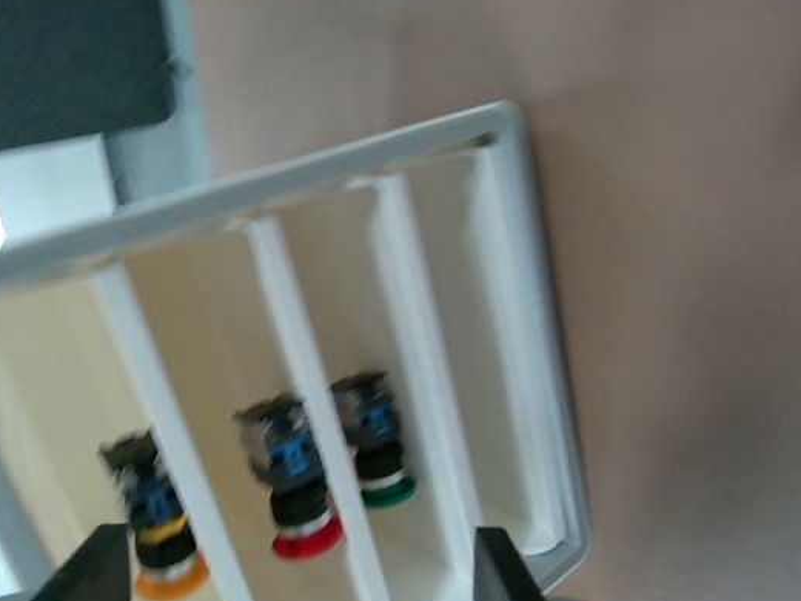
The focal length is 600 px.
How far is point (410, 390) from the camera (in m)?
0.335
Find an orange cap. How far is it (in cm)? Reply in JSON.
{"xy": [165, 569], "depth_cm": 27.2}
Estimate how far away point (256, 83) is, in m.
0.547
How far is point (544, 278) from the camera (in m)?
0.334
